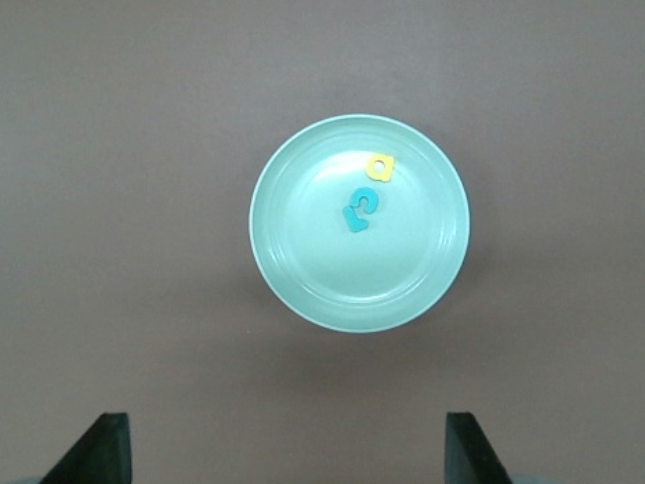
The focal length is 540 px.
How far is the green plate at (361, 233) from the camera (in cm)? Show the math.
Physical size ≈ 19.6 cm
Opposite edges: (250, 223), (468, 223)
Apparent size = 468 - 250 = 218 px
Depth = focal length · physical size / apparent size = 540 · 19.6 / 218 = 48.6 cm
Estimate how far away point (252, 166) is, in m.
0.508
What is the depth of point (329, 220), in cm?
50.2
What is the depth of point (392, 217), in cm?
49.8
